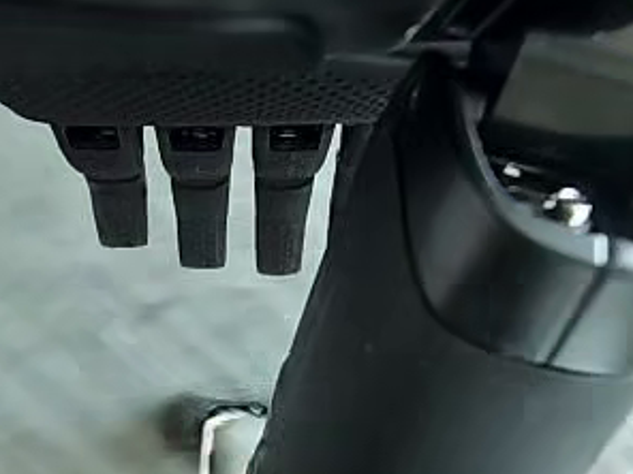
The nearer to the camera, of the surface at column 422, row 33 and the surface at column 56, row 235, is the surface at column 422, row 33.
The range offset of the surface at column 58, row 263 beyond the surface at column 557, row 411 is 489 millimetres.
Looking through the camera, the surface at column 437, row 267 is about 66 millimetres away.
